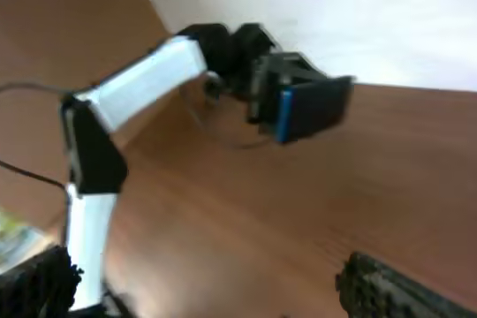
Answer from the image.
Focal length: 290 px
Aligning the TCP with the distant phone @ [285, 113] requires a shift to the right.
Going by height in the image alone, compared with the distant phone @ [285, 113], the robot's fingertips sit lower.
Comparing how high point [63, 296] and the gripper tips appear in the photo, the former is lower.
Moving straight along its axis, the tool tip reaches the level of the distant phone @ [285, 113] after 25.8 cm.
